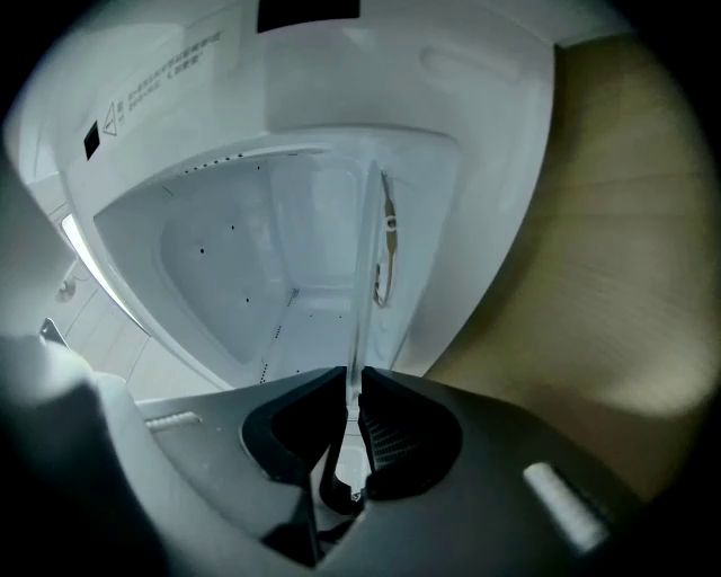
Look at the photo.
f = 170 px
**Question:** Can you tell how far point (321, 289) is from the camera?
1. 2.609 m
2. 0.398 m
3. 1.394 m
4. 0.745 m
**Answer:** 2. 0.398 m

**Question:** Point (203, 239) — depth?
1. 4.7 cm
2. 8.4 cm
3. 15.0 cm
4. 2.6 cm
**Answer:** 3. 15.0 cm

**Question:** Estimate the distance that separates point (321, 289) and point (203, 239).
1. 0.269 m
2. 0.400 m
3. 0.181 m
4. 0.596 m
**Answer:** 1. 0.269 m

